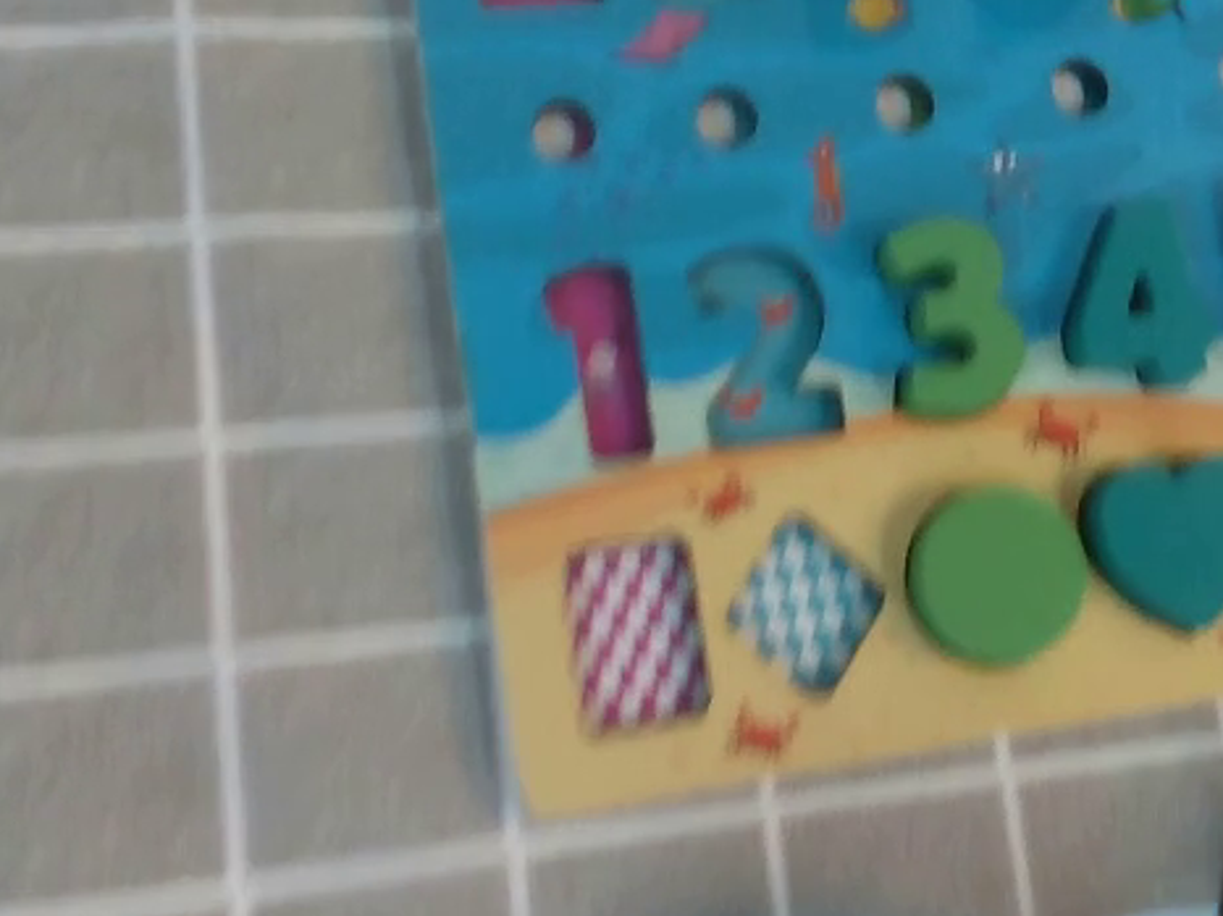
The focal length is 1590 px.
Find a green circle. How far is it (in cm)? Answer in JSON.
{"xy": [993, 576], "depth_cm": 30.5}
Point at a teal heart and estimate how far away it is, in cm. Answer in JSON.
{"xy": [1182, 544], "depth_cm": 31.3}
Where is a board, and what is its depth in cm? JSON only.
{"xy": [694, 195], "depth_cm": 31.6}
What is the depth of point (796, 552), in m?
0.306
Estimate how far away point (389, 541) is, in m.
0.296
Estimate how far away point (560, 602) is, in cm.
29.5
